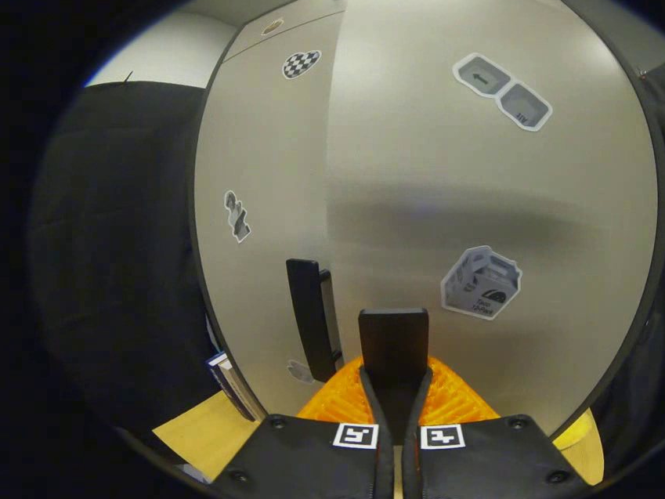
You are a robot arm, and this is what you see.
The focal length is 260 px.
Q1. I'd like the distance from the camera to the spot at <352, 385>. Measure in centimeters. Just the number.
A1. 10.2

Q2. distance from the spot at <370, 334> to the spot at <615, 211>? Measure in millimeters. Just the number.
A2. 187

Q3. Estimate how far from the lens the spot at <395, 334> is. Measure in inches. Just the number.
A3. 4.4

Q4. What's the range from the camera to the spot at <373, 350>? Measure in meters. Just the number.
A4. 0.113

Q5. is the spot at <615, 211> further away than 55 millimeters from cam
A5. Yes.

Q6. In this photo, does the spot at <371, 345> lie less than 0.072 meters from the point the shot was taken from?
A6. No.

